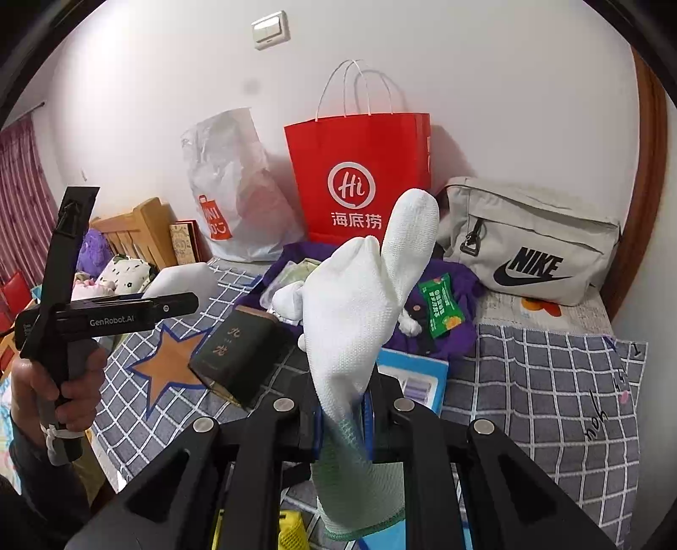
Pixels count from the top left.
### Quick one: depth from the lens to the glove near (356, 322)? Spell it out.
Nine centimetres.

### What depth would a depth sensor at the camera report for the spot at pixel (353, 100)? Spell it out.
Forty-two centimetres.

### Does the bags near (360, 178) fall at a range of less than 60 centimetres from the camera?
Yes.

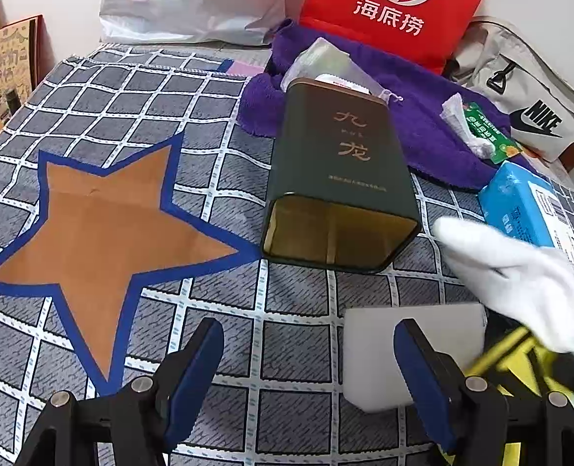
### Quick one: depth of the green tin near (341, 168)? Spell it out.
Fifteen centimetres.

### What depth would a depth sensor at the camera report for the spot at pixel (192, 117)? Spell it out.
Twenty-five centimetres.

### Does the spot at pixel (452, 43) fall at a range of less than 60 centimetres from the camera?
Yes.

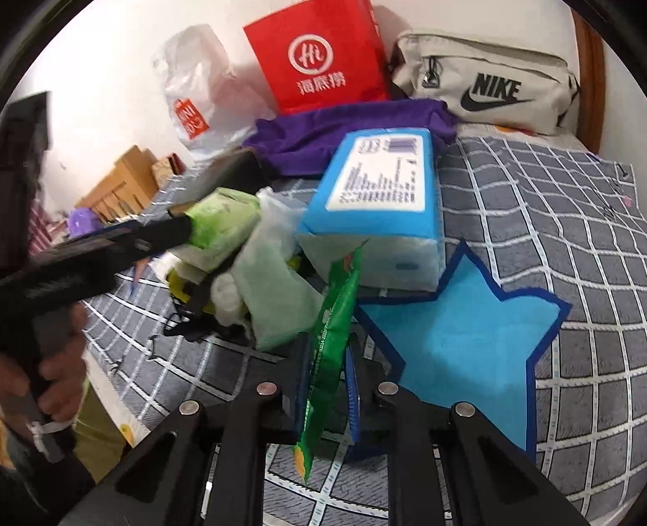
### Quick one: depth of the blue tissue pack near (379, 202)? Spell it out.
Fifteen centimetres.

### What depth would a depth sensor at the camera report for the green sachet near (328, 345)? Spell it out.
Eleven centimetres.

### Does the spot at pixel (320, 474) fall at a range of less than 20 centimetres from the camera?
Yes.

